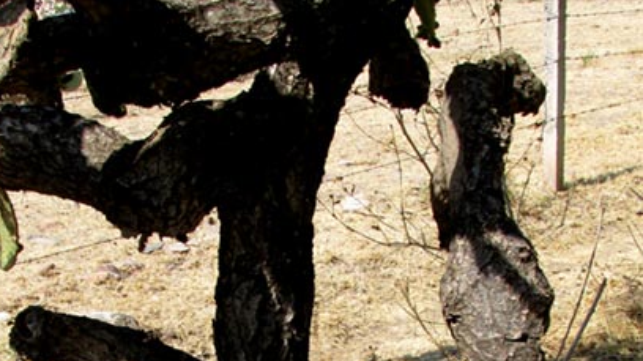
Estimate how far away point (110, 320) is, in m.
5.166
